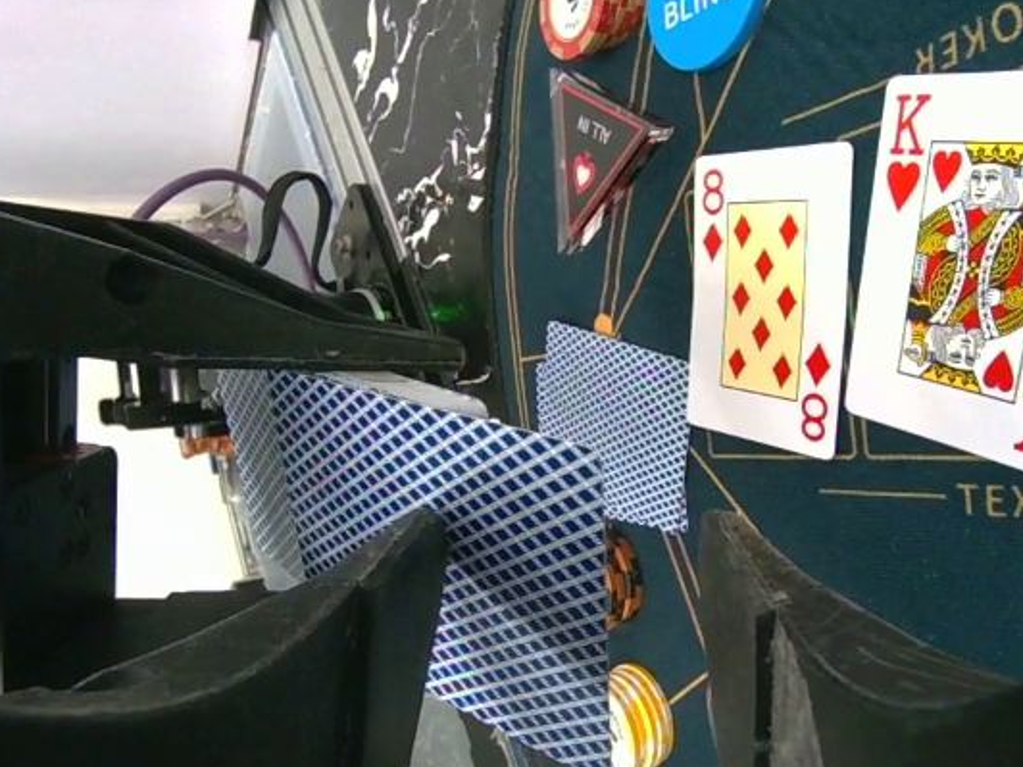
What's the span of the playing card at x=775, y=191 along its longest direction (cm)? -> 8.7 cm
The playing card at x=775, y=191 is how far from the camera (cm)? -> 24.4 cm
